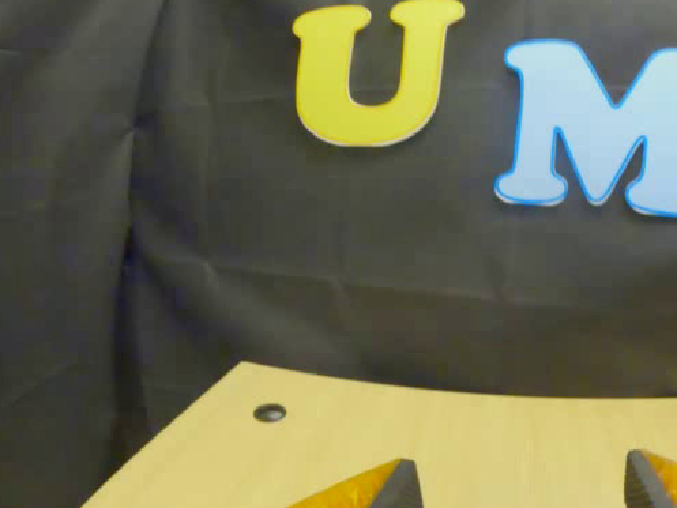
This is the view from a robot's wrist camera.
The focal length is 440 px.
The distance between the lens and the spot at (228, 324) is 1060 mm.
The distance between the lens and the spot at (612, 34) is 583 mm.
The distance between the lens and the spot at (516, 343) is 771 mm.
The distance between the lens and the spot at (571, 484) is 471 mm.
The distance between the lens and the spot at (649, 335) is 649 mm.
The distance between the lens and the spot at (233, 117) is 952 mm.
